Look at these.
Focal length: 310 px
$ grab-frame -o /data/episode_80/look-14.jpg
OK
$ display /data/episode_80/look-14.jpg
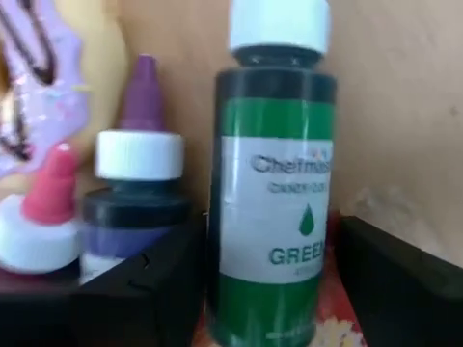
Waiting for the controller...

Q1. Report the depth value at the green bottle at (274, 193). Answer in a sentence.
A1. The green bottle at (274, 193) sits about 7.7 cm away.

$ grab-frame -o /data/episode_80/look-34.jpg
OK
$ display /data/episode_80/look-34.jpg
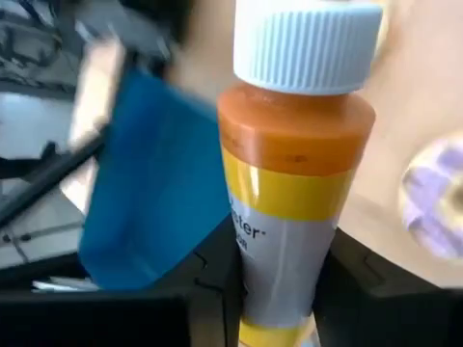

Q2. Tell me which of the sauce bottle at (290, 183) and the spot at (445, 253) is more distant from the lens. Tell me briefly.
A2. The spot at (445, 253).

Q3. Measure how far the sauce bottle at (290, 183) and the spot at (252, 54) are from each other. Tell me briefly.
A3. Just about 2.6 cm.

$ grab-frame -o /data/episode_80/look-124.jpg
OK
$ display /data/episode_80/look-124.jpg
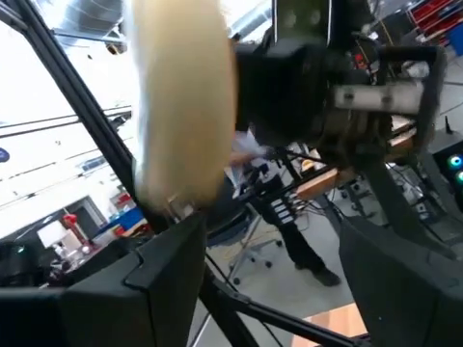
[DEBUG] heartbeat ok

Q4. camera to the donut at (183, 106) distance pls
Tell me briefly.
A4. Close to 9.4 cm.

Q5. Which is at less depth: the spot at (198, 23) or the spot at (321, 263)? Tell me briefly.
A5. Going with the spot at (198, 23).

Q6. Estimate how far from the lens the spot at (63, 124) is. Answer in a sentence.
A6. The spot at (63, 124) sits about 331.8 cm away.

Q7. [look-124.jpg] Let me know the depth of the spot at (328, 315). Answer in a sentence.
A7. Its depth is about 71.8 cm.

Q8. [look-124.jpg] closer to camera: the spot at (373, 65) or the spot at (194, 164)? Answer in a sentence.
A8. It's the spot at (194, 164).

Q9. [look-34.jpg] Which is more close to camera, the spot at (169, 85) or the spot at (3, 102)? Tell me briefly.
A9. The spot at (169, 85).

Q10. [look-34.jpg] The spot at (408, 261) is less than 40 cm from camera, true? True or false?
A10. true

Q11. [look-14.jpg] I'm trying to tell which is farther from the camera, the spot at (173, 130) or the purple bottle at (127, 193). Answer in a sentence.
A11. The spot at (173, 130) is more distant.

